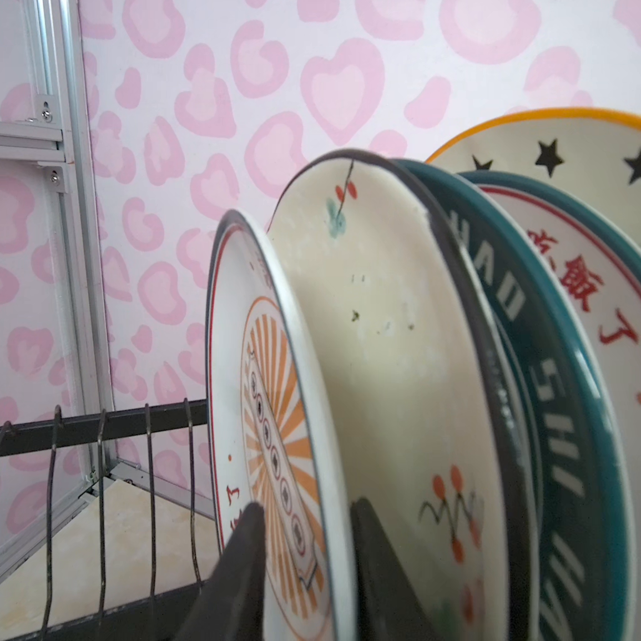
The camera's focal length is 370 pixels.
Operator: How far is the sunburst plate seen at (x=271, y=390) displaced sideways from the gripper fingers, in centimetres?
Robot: Left 1.1 cm
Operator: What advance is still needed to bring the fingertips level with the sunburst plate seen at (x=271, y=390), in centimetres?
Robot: 5.3 cm
